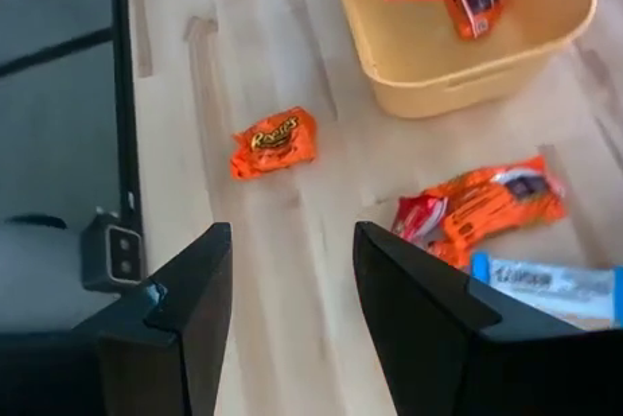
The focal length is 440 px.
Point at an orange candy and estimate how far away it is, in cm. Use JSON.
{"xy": [279, 142], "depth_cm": 35.4}
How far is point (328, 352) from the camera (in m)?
0.31
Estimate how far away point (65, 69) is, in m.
1.67
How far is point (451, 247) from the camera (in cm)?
29.3
